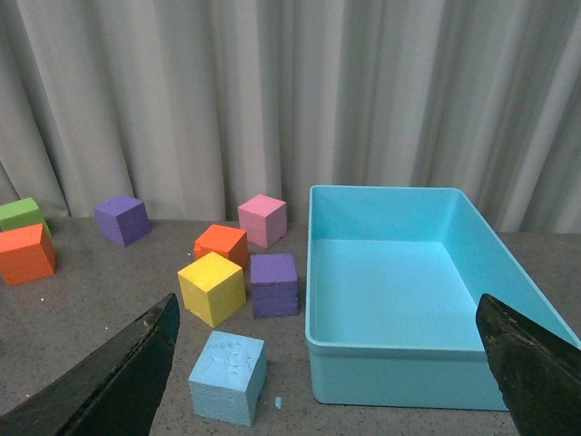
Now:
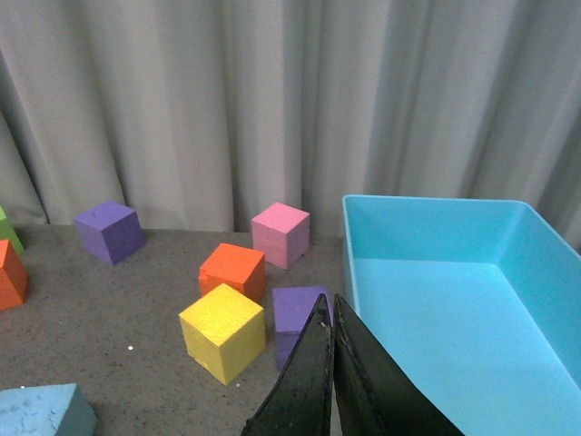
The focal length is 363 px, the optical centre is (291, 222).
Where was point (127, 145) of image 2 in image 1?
[136, 148]
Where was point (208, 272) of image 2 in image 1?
[201, 245]
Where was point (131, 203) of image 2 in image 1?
[139, 197]
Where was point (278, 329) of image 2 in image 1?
[253, 281]
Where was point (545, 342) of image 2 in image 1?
[468, 298]
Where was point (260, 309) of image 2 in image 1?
[239, 268]
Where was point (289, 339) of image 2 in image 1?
[261, 289]
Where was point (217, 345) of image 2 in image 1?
[205, 292]
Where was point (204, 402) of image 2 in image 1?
[196, 339]
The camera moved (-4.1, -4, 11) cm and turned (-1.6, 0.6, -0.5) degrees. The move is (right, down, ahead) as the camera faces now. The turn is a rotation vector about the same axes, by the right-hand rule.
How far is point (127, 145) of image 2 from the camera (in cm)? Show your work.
Same point in image 1: (136, 148)
Lens distortion: small
Without the rotation = (136, 148) rotated by (1.6, -0.6, 0.5) degrees = (131, 136)
Disparity in y = 136 − 145 = -9 px, too small to triangulate
Estimated depth ≈ 55.2 cm
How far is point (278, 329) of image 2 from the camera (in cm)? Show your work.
Same point in image 1: (253, 281)
Lens distortion: small
Without the rotation = (253, 281) rotated by (1.6, -0.6, 0.5) degrees = (249, 270)
Disparity in y = 270 − 329 = -59 px
Pixels from centre = 270 − 222 = 48 px
Depth = (focal length × move down − pixels from centre × move ahead) / disparity = (363 × (-4) − 48 × 11) / (-59) = (-1452 − 528) / (-59) = -1980 / (-59) = 33.6 cm
